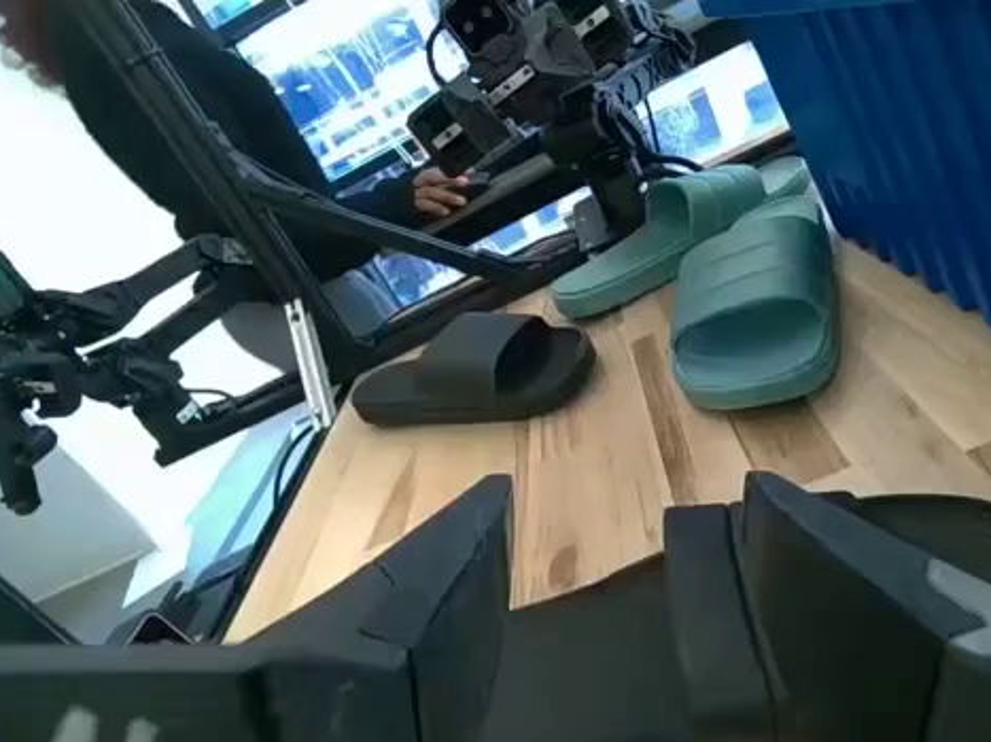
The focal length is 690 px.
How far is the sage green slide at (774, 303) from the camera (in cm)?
41.5
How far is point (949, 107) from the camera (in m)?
0.29
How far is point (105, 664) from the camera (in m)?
0.04
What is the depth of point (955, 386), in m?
0.34
